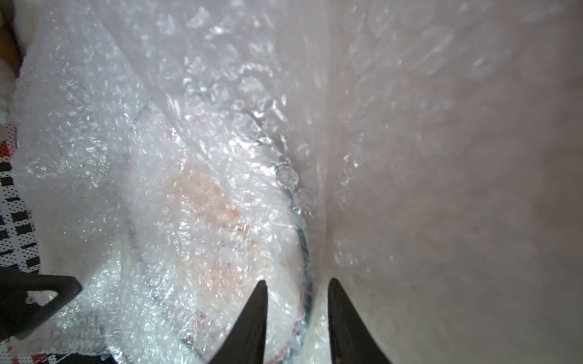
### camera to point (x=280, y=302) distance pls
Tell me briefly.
Close to 123 mm.

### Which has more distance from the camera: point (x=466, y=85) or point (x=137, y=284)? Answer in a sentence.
Point (x=137, y=284) lies farther out.

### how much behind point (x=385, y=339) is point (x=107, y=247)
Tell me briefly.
Something like 110 mm.

